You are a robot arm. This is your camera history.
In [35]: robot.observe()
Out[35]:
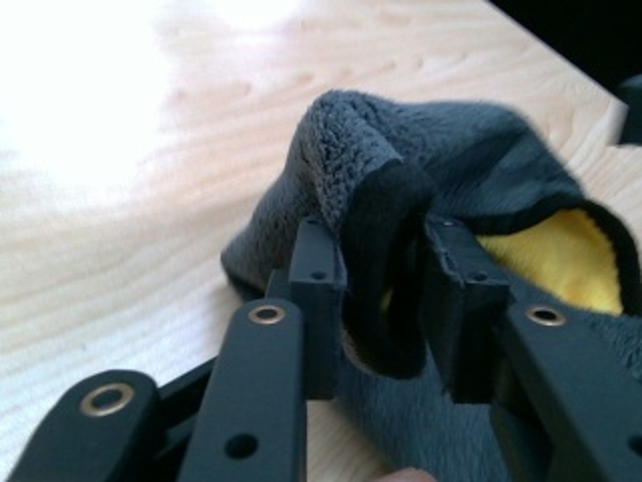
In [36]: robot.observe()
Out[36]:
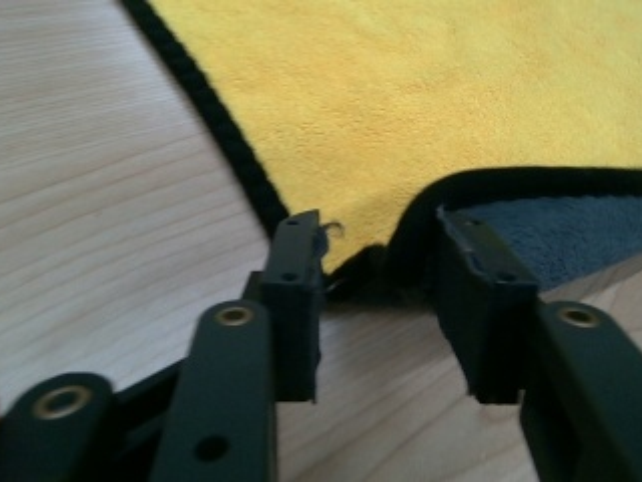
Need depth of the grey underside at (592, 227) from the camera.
15.4 cm
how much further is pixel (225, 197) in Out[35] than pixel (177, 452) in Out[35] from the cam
15.0 cm
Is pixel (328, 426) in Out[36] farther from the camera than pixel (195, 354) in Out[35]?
no
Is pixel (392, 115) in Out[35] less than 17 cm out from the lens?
yes
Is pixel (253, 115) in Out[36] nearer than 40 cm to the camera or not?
yes
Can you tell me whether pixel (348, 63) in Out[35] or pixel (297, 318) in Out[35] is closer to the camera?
pixel (297, 318) in Out[35]
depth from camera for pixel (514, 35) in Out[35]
46.0 cm
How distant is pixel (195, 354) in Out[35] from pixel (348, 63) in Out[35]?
24.7 cm
